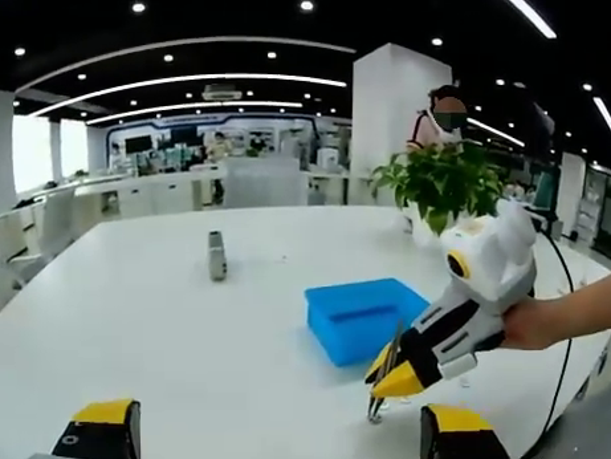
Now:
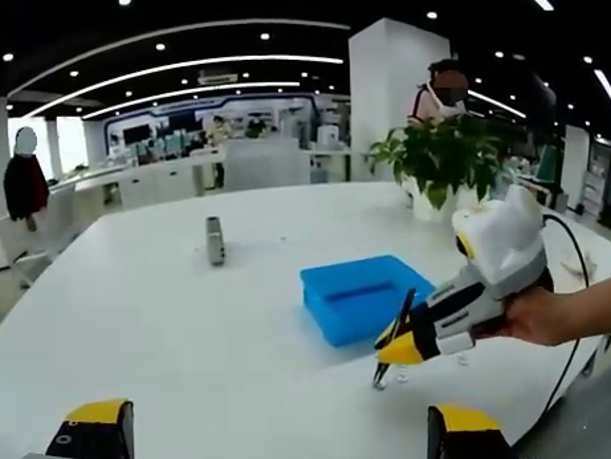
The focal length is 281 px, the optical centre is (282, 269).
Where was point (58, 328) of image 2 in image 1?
[53, 331]
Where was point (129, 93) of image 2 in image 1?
[134, 102]
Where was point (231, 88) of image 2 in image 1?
[234, 105]
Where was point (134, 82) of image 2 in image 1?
[140, 92]
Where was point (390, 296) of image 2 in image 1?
[392, 318]
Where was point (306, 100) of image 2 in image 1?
[307, 121]
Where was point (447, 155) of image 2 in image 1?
[449, 181]
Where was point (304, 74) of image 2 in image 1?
[307, 96]
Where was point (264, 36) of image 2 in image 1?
[271, 55]
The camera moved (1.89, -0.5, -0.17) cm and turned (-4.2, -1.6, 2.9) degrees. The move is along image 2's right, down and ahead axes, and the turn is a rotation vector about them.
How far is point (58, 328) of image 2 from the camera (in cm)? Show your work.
In image 1: (53, 331)
Lens distortion: too large to triangulate
Depth ≈ 37.7 cm
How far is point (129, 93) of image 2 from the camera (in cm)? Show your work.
In image 1: (134, 102)
Lens distortion: too large to triangulate
Depth ≈ 432.1 cm
